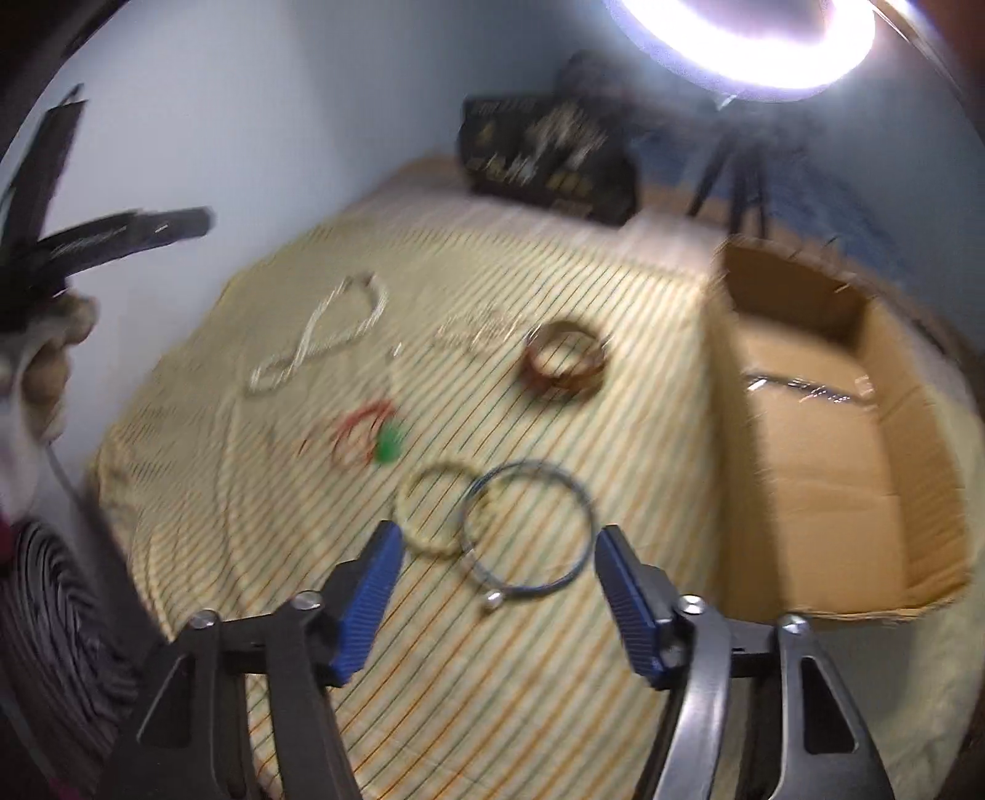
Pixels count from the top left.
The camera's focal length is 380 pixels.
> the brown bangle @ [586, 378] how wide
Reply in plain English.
The true width of the brown bangle @ [586, 378] is 0.053 meters.
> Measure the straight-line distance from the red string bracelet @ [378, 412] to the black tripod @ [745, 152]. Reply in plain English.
The estimated distance from the black tripod @ [745, 152] to the red string bracelet @ [378, 412] is 0.413 meters.
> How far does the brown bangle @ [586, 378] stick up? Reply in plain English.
As it sits, the brown bangle @ [586, 378] is 0.018 meters tall.
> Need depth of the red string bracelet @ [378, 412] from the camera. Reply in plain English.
Seen from the camera, the red string bracelet @ [378, 412] lies at a depth of 0.246 meters.
